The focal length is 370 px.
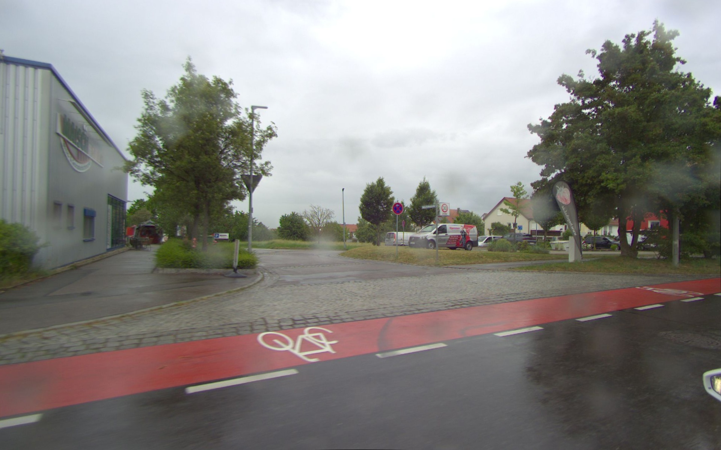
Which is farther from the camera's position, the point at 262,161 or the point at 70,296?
the point at 262,161

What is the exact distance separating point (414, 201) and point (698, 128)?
1886cm

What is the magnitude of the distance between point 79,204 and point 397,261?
13450 mm

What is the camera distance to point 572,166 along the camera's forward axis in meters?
15.4

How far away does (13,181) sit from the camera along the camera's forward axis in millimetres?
10602

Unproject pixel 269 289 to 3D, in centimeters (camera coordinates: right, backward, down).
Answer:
(-222, -874, 140)

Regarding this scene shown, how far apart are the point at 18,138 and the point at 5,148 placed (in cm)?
42

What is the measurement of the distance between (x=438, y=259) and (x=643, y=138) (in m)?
10.3

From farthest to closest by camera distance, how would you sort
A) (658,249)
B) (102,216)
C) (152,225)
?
1. (152,225)
2. (102,216)
3. (658,249)

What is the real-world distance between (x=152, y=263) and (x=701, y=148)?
19.7 metres

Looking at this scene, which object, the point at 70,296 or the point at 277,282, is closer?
the point at 70,296

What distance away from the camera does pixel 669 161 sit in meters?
13.3

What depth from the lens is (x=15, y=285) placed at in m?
7.81

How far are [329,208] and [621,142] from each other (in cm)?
3542

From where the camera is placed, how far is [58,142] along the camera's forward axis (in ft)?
39.8

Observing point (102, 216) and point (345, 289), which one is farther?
point (102, 216)

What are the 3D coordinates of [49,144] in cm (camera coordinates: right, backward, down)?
(-962, -1132, -246)

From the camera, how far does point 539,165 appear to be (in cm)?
1829

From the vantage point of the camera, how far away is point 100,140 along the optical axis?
1835 cm

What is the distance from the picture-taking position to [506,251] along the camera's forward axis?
19.1m

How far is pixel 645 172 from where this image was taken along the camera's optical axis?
42.0 feet

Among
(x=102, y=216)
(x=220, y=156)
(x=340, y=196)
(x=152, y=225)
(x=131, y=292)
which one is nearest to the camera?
(x=131, y=292)

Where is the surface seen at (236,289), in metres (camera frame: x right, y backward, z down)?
(-2.99, -8.68, 1.40)
